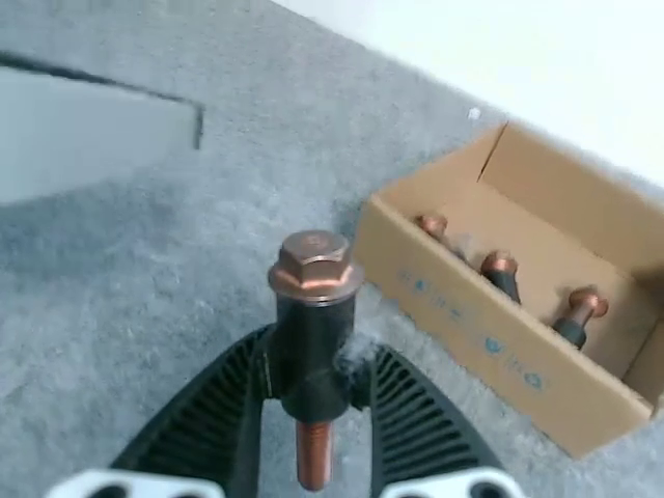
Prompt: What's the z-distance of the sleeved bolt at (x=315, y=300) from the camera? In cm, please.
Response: 9.4 cm

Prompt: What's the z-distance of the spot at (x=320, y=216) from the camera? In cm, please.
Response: 29.6 cm

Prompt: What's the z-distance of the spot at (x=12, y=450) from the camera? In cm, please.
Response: 17.6 cm

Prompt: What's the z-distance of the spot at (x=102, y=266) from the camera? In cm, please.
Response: 24.0 cm

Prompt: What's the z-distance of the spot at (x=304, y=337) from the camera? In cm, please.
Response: 9.8 cm

